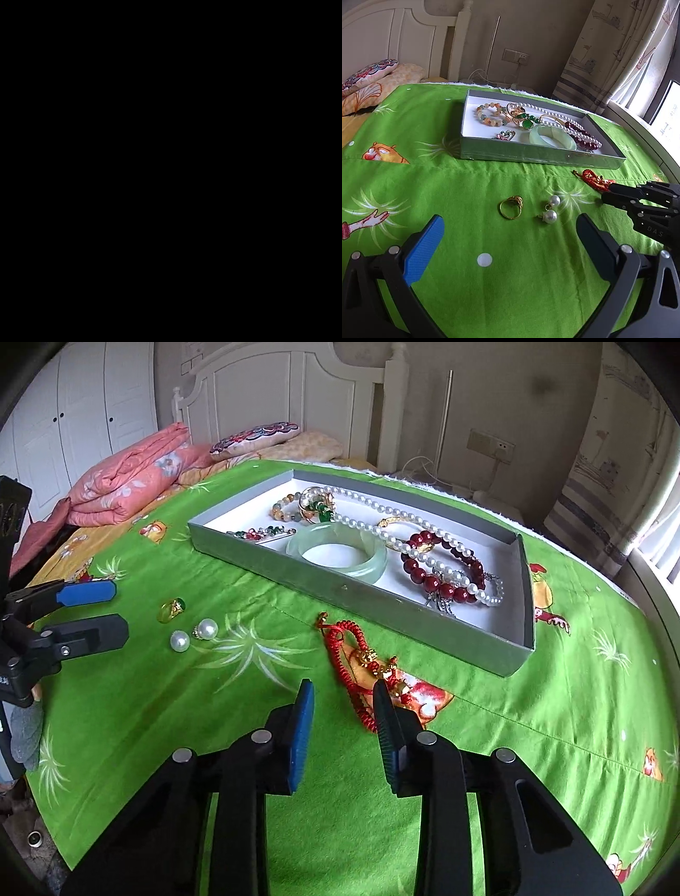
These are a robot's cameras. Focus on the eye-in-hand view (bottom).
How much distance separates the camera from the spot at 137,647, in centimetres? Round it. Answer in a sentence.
The depth of the spot at 137,647 is 15 centimetres.

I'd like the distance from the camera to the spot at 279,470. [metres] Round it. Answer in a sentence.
The camera sees the spot at 279,470 at a depth of 0.39 metres.

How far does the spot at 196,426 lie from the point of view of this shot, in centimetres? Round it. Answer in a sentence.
The spot at 196,426 is at a depth of 112 centimetres.

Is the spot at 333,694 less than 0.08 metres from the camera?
no

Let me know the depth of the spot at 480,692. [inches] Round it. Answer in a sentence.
The distance between the lens and the spot at 480,692 is 5 inches.

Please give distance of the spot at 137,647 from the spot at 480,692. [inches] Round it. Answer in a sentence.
The spot at 137,647 and the spot at 480,692 are 9 inches apart.

